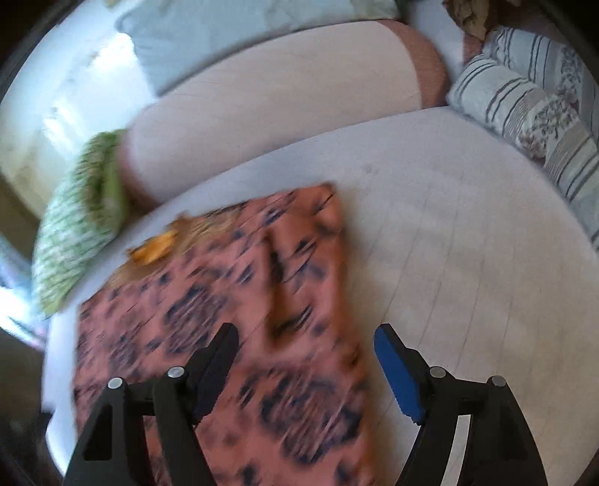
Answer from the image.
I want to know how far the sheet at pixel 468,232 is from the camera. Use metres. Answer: 0.177 m
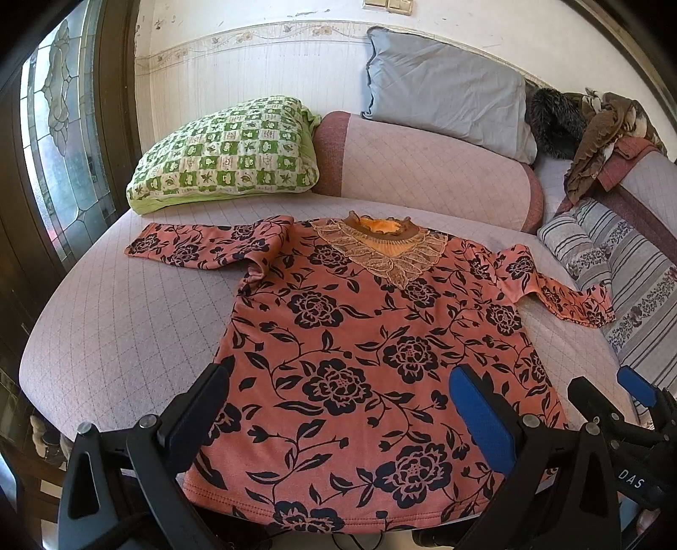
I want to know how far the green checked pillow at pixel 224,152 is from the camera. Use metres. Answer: 0.514 m
